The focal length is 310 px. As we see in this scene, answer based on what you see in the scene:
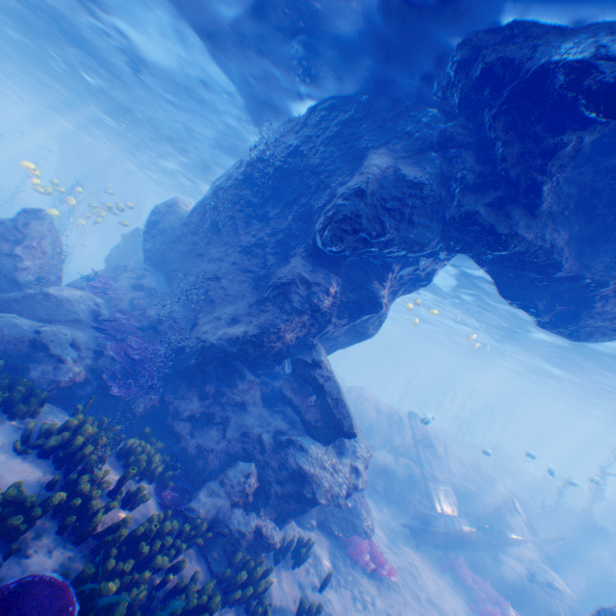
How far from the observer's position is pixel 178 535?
20.3ft

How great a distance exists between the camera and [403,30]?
22.3ft

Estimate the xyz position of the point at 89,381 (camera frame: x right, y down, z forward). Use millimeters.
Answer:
(-6043, 2032, 8500)

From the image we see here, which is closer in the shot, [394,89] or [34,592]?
[34,592]

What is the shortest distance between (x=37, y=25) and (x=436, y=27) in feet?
65.0

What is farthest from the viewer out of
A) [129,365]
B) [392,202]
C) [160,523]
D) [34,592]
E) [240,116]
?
[240,116]

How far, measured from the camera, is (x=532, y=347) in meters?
25.9

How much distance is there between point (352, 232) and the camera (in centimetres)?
793

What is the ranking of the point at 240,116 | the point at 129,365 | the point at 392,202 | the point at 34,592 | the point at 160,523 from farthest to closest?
the point at 240,116 > the point at 129,365 > the point at 392,202 > the point at 160,523 > the point at 34,592

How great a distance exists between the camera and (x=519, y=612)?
41.2 ft

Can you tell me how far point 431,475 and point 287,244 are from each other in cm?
1559

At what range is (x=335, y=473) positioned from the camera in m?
8.78

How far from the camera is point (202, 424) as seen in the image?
29.8 feet

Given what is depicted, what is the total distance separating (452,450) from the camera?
2267 centimetres

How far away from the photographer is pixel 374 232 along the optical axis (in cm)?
799

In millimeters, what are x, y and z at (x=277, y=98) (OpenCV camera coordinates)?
(-1107, -7641, 11242)

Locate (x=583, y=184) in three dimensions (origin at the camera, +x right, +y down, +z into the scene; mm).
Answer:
(6267, -2811, 7000)

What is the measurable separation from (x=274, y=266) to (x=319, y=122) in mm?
4863

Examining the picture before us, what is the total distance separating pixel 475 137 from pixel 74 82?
25.3 meters

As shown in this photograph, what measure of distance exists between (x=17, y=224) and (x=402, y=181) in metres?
12.7

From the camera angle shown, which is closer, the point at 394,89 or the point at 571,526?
the point at 394,89

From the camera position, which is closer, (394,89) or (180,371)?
(394,89)

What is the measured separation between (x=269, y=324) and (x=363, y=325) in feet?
16.6
